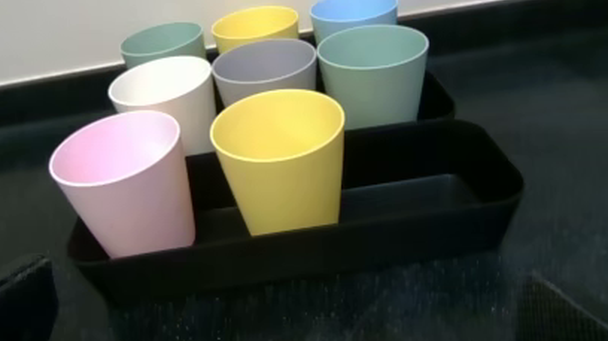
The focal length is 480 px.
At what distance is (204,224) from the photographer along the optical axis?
344 millimetres

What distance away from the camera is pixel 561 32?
0.539 metres

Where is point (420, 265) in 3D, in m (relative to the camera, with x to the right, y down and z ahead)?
(0.069, 0.056, 0.299)

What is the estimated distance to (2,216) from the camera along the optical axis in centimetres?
38.1

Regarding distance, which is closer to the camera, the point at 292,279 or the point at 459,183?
the point at 292,279

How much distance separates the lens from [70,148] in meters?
0.287

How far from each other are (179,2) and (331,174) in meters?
0.304

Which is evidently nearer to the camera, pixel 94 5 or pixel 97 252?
pixel 97 252

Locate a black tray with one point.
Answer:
(471,194)

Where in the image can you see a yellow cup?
(280,158)

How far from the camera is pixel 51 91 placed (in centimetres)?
49.5

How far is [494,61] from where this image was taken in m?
0.507

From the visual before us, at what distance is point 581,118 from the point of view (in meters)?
0.408

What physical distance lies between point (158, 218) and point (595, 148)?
317 mm

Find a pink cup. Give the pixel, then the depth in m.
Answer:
[128,186], 0.252 m

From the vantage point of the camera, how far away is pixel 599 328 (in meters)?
0.082

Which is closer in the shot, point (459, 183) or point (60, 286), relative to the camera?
point (60, 286)

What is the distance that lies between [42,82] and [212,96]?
25.5cm

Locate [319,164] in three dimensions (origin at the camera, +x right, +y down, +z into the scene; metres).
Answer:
(0.008, -0.004, 0.264)

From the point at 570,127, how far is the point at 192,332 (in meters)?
0.326
